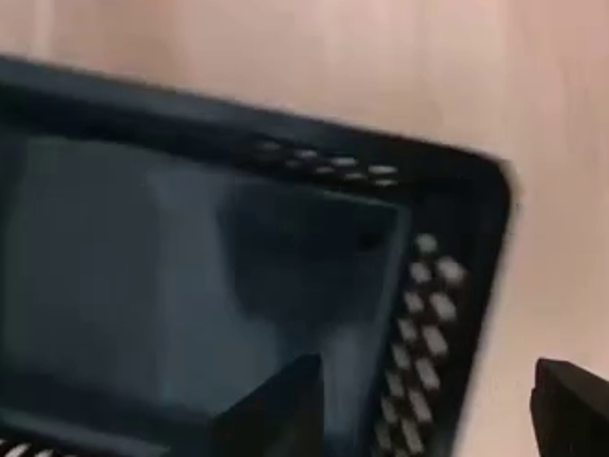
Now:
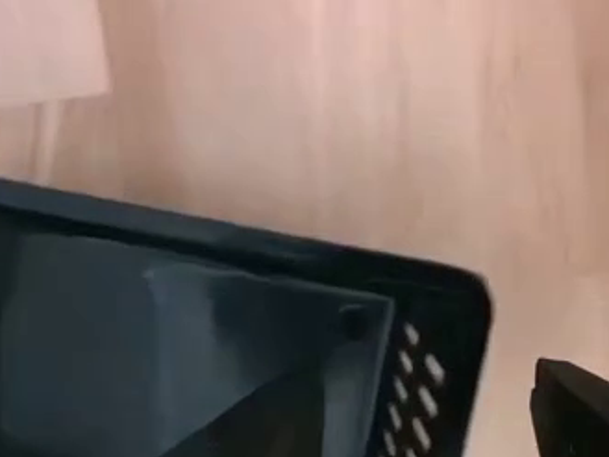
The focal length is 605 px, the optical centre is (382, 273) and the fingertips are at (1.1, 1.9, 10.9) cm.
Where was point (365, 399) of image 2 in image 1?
[375, 314]
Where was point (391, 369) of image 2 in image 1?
[402, 285]
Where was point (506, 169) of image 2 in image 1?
[532, 66]
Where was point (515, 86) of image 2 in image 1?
out of view
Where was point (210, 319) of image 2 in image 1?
[217, 223]
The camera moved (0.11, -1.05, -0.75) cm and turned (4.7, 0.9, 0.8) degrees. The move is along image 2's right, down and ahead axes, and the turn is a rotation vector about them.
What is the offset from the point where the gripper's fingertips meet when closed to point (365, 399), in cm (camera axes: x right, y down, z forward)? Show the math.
Match in image 1: (375, 314)
Lens distortion: small
With the camera's turn undone = (375, 314) rotated by (-4.7, -0.9, -0.8) degrees = (366, 364)
Disparity in y = 364 - 399 = -35 px
Pixels from centre = 364 - 273 = 91 px
Depth = (focal length · move down - pixels from centre · move ahead) / disparity = (605 · (-1.05) - 91 · (-0.75)) / (-35) = (-635.25 - (-68.25)) / (-35) = -567 / (-35) = 16.2 cm
Right of the camera = (x - centre x) · depth / focal length = (365 - 382) · 16.2 / 605 = -0.5 cm
Down from the camera = (y - centre y) · depth / focal length = (399 - 273) · 16.2 / 605 = 3.4 cm
From the fingertips = (right, down, depth) - fingertips = (-0.5, 3.4, 16.2) - (1.1, 1.9, 10.9) = (-1.6, 1.5, 5.3) cm
Between the fingers? no
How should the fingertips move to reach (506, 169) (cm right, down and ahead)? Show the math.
Match in image 1: (532, 66)
Lens distortion: small
With the camera's turn undone = (532, 66) rotated by (-4.7, -0.9, -0.8) degrees = (516, 119)
Disparity in y = 119 - 169 = -50 px
Pixels from centre = 119 - 273 = -154 px
Depth = (focal length · move down - pixels from centre · move ahead) / disparity = (605 · (-1.05) - (-154) · (-0.75)) / (-50) = (-635.25 - 115.5) / (-50) = -750.75 / (-50) = 15.0 cm
Right of the camera = (x - centre x) · depth / focal length = (506 - 382) · 15.0 / 605 = 3.1 cm
Down from the camera = (y - centre y) · depth / focal length = (169 - 273) · 15.0 / 605 = -2.6 cm
From the fingertips = (right, down, depth) - fingertips = (3.1, -2.6, 15.0) - (1.1, 1.9, 10.9) = (2.0, -4.5, 4.1) cm
Between the fingers? no
